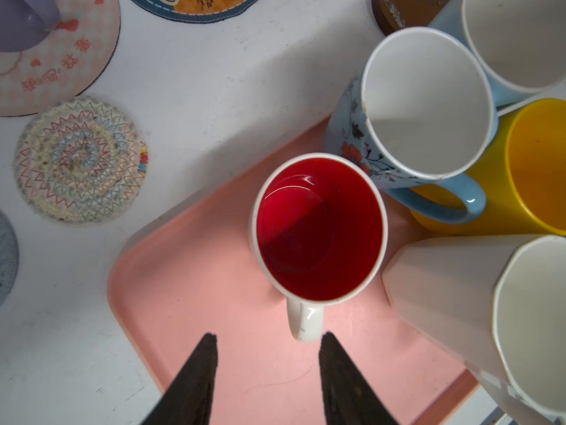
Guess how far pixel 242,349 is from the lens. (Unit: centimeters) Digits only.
20.6

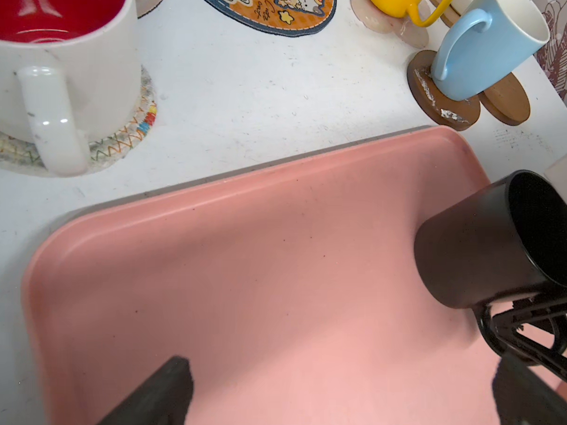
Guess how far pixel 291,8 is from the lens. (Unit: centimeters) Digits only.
32.5

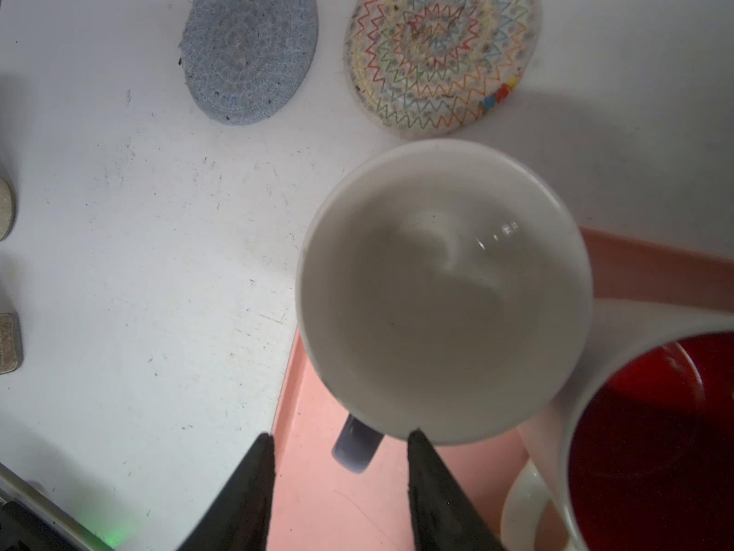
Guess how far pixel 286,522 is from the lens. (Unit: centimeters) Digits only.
20.0

